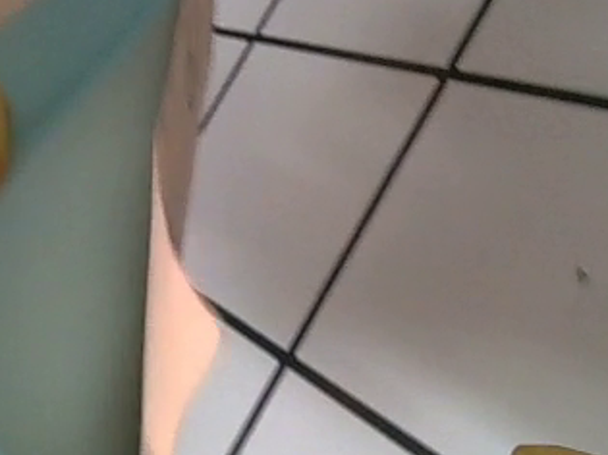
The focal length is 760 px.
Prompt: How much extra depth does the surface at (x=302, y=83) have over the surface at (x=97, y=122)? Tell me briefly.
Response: I'd say 21.2 cm.

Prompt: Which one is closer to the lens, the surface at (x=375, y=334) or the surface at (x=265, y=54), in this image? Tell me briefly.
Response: Going with the surface at (x=375, y=334).

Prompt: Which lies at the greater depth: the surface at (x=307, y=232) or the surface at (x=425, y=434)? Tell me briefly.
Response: That would be the surface at (x=307, y=232).

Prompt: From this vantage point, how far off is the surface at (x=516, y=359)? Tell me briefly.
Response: Maybe 19.0 cm.

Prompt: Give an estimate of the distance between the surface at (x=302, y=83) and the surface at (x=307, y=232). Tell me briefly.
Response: I'd say 6.3 cm.

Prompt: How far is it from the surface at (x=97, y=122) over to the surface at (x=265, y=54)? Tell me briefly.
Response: Roughly 24.0 cm in a straight line.

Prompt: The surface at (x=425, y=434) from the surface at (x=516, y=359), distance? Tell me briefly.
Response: Somewhere around 2.9 cm.

